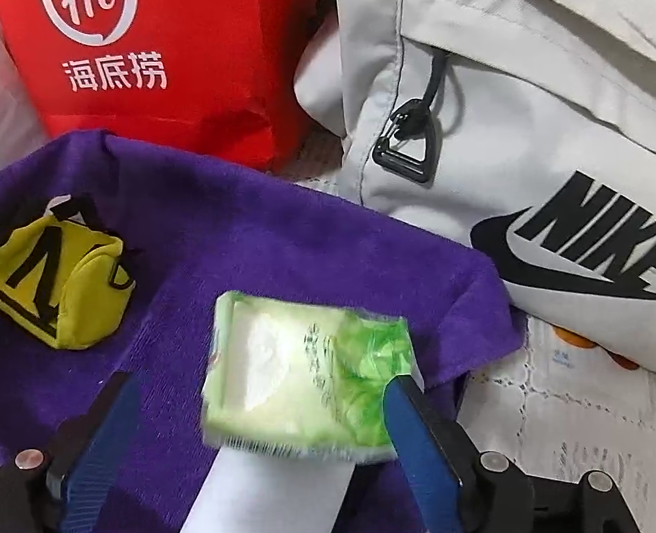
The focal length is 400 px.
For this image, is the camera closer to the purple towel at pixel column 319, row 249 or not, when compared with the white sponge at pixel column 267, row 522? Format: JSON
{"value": false}
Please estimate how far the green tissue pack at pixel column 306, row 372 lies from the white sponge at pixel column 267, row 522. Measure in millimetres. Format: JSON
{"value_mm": 56}
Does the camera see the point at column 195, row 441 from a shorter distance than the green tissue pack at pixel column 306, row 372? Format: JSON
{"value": false}
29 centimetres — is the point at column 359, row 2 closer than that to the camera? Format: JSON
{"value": true}
